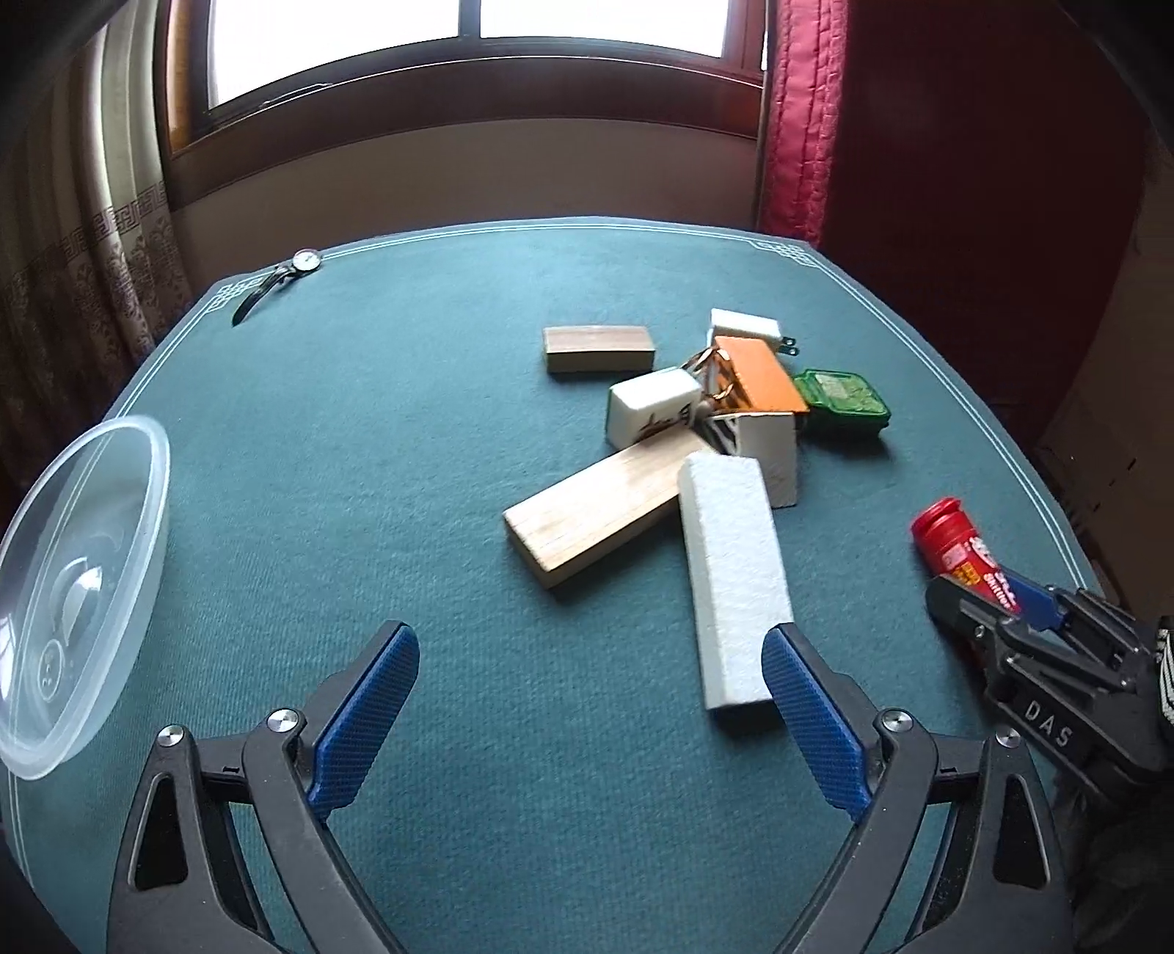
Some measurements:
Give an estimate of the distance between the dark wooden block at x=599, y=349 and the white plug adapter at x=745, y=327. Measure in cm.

Close to 9.2 cm.

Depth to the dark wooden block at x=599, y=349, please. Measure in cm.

Around 22.8 cm.

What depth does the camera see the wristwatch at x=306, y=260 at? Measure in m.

I'd say 0.346 m.

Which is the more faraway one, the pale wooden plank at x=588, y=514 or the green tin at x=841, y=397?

Farther: the green tin

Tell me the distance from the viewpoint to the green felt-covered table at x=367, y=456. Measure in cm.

About 19.2 cm.

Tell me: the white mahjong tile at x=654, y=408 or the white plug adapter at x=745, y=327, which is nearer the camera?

It's the white mahjong tile.

